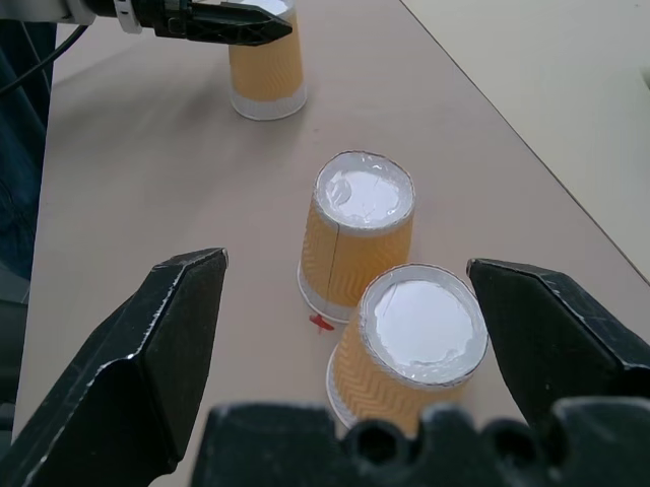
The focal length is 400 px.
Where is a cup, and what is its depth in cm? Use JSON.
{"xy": [360, 218], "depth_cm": 19.9}
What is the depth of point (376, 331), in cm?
16.3
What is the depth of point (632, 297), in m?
0.271
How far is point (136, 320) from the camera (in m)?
0.063
